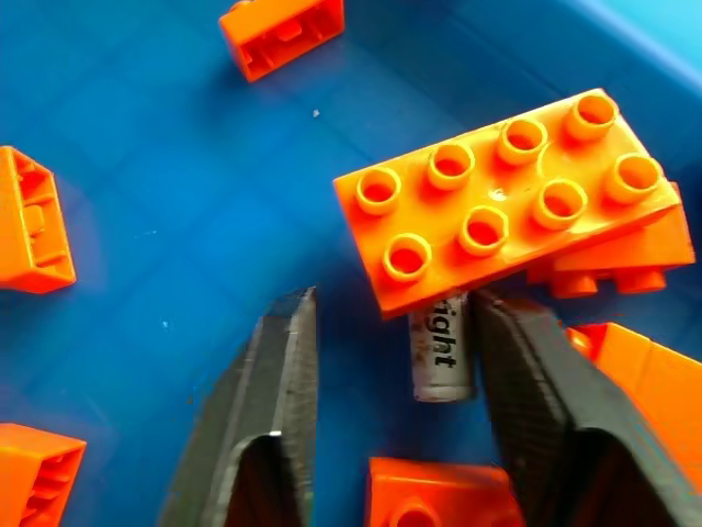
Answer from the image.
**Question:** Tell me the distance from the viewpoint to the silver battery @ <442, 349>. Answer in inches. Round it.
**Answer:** Somewhere near 3 inches.

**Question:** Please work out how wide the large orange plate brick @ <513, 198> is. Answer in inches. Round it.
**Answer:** Around 1 inch, I'd say.

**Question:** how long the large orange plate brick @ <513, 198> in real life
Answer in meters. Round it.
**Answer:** About 0.06 meters.

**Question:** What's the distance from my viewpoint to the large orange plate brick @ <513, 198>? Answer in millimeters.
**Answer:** That's 85 millimeters.

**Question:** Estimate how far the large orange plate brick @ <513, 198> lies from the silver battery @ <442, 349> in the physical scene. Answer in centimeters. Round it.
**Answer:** Straight line: 3 centimeters.

